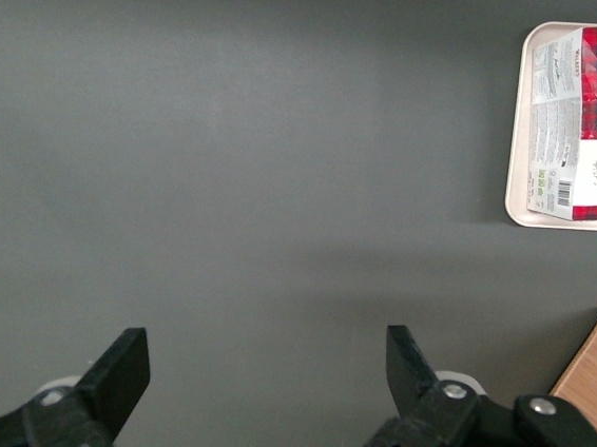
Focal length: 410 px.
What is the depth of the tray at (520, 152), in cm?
53.7
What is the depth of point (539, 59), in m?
0.517
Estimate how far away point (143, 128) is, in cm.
55.4
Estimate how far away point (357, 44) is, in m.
0.535
